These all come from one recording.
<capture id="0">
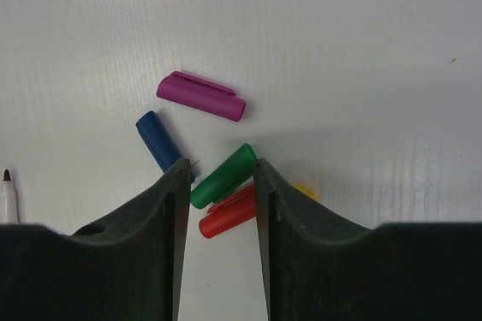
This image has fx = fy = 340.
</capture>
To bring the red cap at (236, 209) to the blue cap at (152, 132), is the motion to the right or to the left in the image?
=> left
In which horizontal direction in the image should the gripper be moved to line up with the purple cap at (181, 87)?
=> left
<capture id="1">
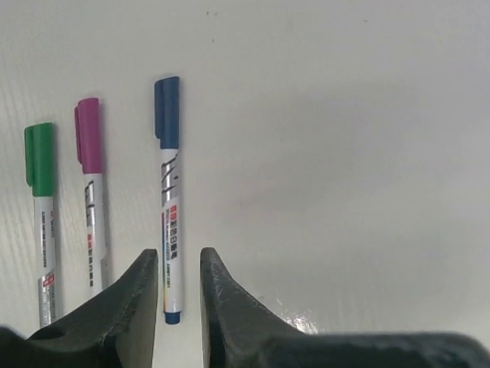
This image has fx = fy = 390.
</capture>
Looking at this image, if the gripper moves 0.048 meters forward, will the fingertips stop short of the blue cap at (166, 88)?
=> Yes.
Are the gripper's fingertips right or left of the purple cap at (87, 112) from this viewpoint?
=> right
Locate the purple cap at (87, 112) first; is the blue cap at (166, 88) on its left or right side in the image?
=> right
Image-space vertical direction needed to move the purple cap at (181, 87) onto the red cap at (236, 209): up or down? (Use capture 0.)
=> down
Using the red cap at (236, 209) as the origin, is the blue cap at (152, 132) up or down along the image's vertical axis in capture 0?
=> up
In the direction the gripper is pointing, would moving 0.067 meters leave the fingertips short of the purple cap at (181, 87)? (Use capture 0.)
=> No.
